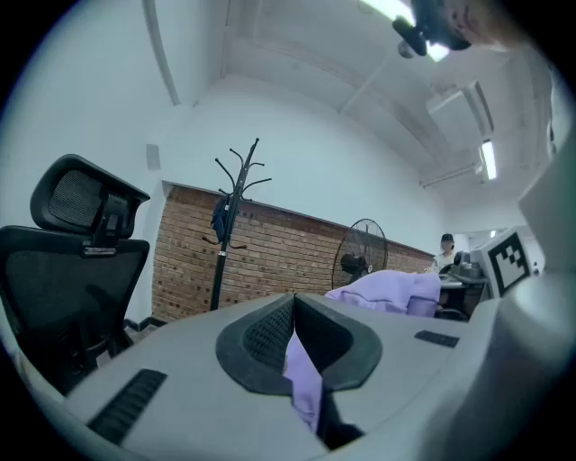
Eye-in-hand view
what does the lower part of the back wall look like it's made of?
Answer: It looks like brown brick, or a brick-style covering.
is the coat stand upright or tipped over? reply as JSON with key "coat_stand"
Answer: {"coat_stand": "upright"}
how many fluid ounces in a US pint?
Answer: 16 fluid ounces
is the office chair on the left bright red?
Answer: No, it's black.
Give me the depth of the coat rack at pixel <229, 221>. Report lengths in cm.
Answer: around 77.4 cm
